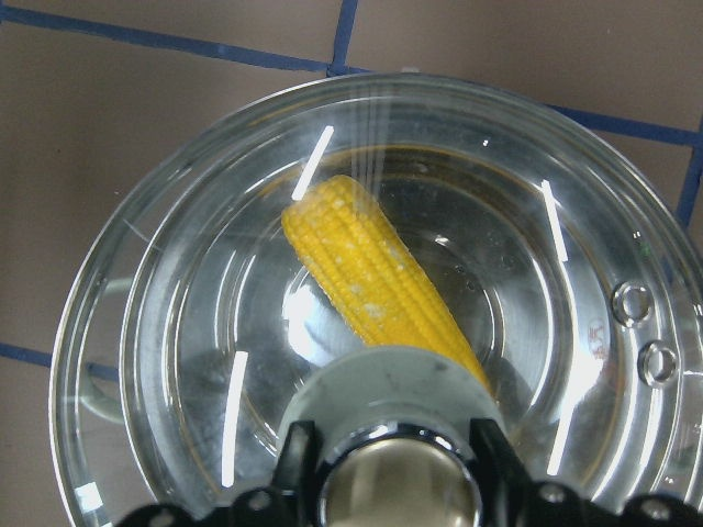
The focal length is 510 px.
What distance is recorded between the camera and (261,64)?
33.4 centimetres

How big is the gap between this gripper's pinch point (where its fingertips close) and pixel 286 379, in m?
0.14

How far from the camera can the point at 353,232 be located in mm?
244

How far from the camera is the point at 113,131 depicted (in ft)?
1.14

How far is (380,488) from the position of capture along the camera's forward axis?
0.13 meters

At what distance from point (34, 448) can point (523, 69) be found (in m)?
0.43

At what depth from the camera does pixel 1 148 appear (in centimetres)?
35.3

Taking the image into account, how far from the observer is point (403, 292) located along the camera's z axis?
251 millimetres

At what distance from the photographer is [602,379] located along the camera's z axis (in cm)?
23.8

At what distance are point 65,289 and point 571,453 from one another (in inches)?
13.34

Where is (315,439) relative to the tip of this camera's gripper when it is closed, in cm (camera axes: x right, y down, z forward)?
(-2.3, -0.8, -1.5)

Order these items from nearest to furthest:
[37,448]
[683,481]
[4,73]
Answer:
[683,481]
[4,73]
[37,448]

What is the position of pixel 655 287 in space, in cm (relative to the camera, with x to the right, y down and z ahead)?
(12.6, 0.9, 21.2)

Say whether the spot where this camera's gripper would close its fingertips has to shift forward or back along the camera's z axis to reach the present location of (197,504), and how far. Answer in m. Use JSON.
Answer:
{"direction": "forward", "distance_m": 0.068}

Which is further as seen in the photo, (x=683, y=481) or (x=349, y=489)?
(x=683, y=481)

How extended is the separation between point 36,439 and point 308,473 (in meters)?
0.34

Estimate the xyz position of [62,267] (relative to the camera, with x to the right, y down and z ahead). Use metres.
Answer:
(-0.206, 0.001, 0.360)

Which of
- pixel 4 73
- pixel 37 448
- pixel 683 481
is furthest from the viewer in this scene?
pixel 37 448

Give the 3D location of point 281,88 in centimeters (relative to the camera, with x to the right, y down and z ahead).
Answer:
(-4.7, -11.6, 33.5)

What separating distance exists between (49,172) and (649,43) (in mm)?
404

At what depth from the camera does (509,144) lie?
21.5 cm

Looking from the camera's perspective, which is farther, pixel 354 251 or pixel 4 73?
pixel 4 73

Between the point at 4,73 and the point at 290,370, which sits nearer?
the point at 290,370

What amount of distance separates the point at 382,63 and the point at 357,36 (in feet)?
0.08

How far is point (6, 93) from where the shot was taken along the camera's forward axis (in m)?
0.35

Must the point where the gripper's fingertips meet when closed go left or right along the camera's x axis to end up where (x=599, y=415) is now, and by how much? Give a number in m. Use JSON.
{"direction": "right", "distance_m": 0.102}

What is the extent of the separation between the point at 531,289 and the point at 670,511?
17.1 cm
